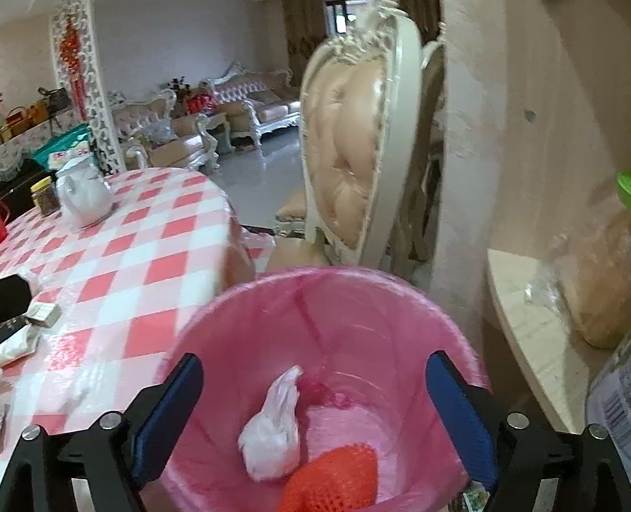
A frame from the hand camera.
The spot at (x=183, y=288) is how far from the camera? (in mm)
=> 317 mm, roughly.
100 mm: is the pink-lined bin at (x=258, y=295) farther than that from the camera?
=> Yes
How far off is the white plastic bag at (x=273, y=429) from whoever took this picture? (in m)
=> Looks like 0.254 m.
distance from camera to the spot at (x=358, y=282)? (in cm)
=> Somewhere near 28.1 cm.
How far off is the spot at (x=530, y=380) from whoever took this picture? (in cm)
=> 16.0 cm or so.
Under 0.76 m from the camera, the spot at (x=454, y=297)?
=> Yes
